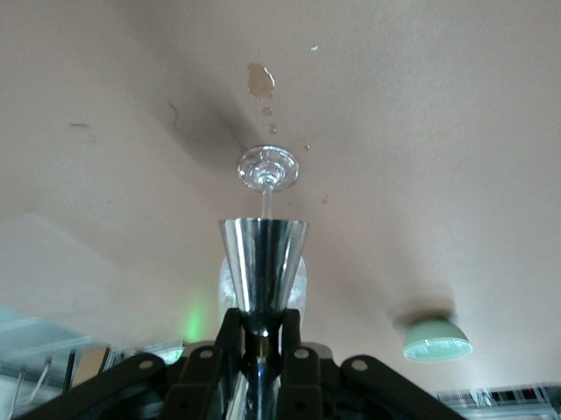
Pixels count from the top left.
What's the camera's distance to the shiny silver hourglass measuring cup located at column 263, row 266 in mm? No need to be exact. 138
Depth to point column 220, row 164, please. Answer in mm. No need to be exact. 384
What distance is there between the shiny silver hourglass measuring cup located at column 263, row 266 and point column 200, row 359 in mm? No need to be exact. 41
